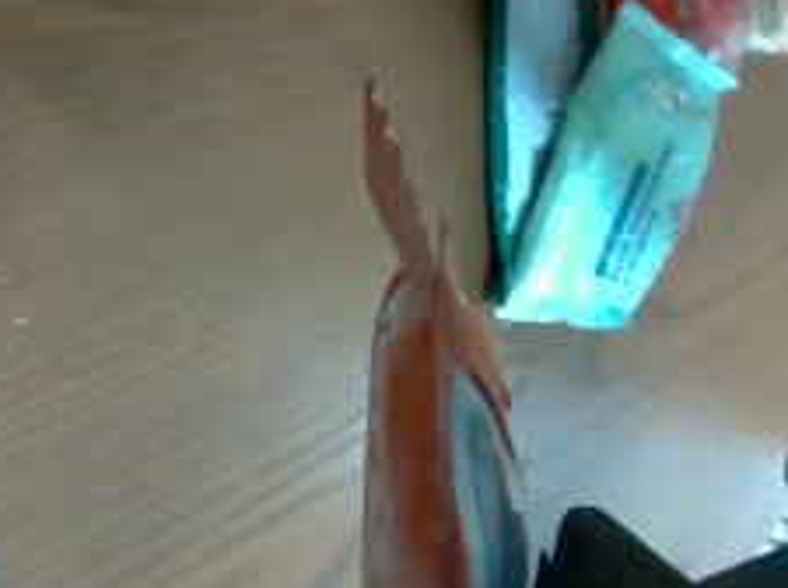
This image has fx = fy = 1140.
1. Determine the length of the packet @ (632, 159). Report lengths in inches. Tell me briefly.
Maybe 4.8 inches.
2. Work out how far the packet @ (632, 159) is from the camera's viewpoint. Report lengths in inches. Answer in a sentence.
I'd estimate 17.7 inches.
